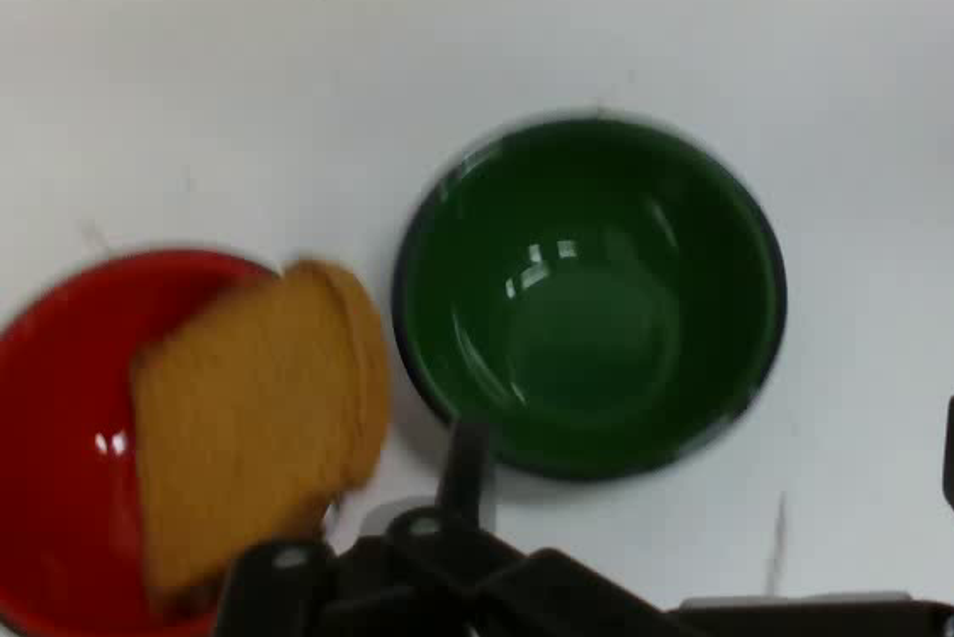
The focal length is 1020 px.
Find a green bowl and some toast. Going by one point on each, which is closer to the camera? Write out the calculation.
Green bowl: at (591, 294), depth ≈ 44.0 cm
Toast: at (255, 417), depth ≈ 39.3 cm
Depths: 39.3 < 44.0
Answer: toast
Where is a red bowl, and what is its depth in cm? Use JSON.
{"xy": [70, 469], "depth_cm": 40.2}
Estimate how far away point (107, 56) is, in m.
0.517
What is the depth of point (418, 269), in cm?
40.9
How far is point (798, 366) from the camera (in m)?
0.439
